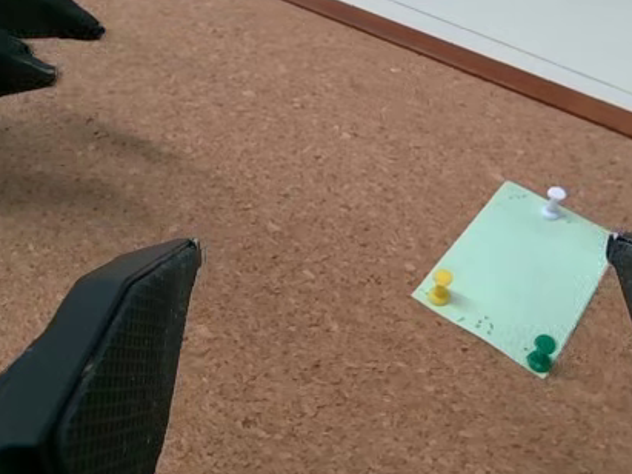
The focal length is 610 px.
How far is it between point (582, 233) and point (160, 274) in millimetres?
187

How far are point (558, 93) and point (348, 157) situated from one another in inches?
4.51

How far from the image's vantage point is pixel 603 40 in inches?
13.56

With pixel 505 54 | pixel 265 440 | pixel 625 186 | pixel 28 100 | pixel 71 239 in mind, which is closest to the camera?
pixel 265 440

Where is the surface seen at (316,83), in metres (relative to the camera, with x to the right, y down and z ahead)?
(0.000, -0.074, 0.288)

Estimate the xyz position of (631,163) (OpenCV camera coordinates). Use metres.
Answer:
(0.137, -0.032, 0.254)

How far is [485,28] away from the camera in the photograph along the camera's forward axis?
0.350 meters

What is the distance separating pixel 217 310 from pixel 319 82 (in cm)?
13.4

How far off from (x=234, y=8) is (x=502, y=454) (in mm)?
268

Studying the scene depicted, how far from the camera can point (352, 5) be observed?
334mm

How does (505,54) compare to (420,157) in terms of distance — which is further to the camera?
(505,54)

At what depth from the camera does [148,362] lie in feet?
0.263

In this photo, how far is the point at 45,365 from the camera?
0.066m

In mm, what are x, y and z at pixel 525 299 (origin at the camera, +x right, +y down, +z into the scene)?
(72, 21, 206)

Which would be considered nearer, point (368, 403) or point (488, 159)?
point (368, 403)

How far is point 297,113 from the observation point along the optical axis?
27.1cm

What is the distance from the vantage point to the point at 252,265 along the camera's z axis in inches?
8.45

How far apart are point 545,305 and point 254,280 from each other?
100 millimetres

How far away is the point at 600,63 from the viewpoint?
328mm

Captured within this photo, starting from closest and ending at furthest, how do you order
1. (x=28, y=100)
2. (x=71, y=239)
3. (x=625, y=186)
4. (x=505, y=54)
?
(x=71, y=239) → (x=625, y=186) → (x=28, y=100) → (x=505, y=54)

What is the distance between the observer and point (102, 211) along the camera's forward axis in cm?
23.0

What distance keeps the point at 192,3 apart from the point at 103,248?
0.179 metres

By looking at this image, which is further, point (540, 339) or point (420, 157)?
point (420, 157)
